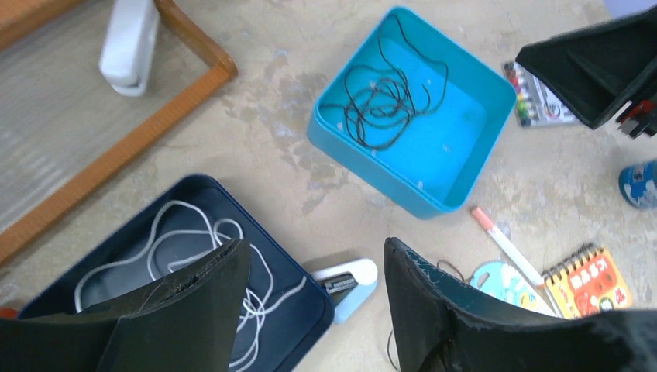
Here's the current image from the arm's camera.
Holding the white stapler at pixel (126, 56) still, which way must the gripper be shifted, left or right as the camera sees it, to end up at the white stapler? Format: JSON

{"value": "left"}

With 12 o'clock as straight ahead, which is closer to the direction of the white stapler for a viewer in front of the camera looking back at it: 9 o'clock or 3 o'clock? Format: JSON

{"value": "3 o'clock"}

